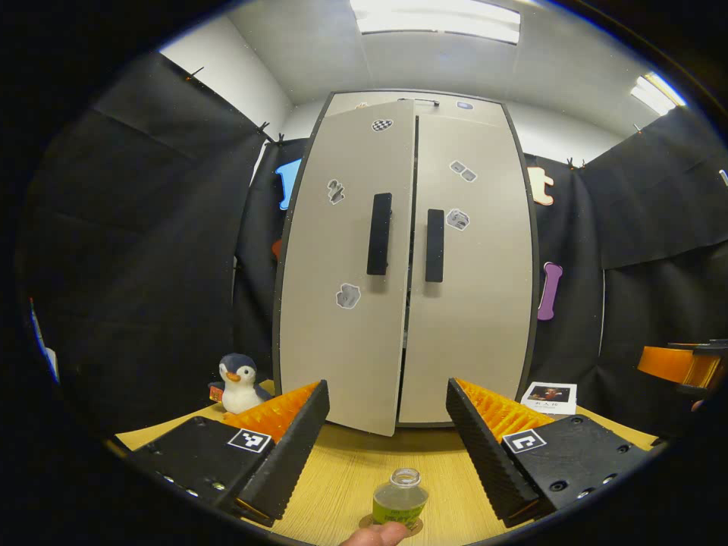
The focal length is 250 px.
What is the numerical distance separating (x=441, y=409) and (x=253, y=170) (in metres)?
1.386

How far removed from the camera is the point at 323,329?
1.380 ft

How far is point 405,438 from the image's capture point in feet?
1.580

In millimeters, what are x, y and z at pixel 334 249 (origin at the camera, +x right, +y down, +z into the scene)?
(-55, -49, 435)

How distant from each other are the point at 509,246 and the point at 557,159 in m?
1.216

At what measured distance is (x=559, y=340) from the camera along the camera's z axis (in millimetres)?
833

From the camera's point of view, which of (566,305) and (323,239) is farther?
(566,305)

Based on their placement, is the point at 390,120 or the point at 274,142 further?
the point at 274,142

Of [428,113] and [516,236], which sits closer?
[516,236]

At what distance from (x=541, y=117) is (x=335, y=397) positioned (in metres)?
2.510

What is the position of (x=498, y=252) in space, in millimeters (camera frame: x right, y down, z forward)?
(246, -43, 395)

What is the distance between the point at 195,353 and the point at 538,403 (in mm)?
1227

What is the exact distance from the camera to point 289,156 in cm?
116.6

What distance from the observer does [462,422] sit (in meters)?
0.101

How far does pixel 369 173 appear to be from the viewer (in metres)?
0.433

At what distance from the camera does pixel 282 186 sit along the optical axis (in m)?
1.148

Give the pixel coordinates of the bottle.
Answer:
[400, 497]

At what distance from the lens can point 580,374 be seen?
0.778 meters
